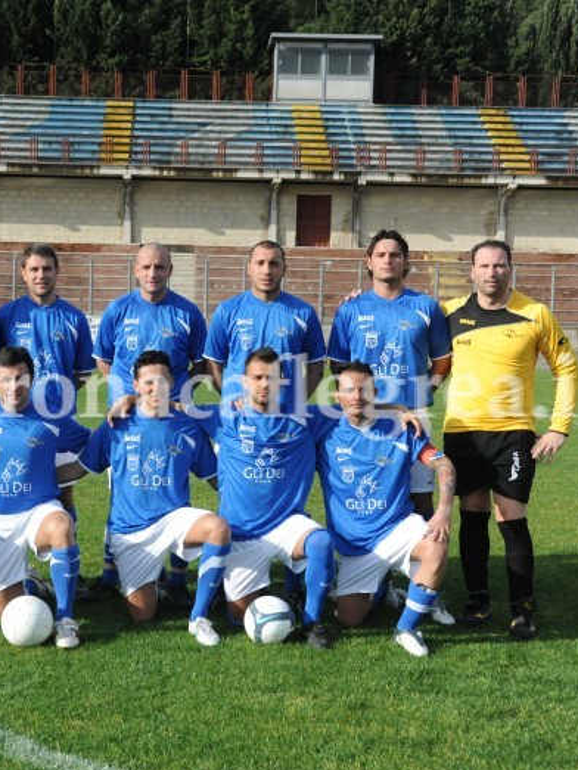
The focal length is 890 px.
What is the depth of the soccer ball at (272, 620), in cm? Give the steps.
Endpoints: (242, 619), (295, 619)
Actual size ≈ 24.4 cm
Apparent size = 295 - 242 = 53 px
Distance = focal length · actual size / apparent size = 890 · 24.4 / 53 = 409.7 cm
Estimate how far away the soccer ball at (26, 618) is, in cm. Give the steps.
Endpoints: (0, 621), (53, 621)
Actual size ≈ 24.6 cm
Apparent size = 53 - 0 = 53 px
Distance = focal length · actual size / apparent size = 890 · 24.6 / 53 = 413.1 cm
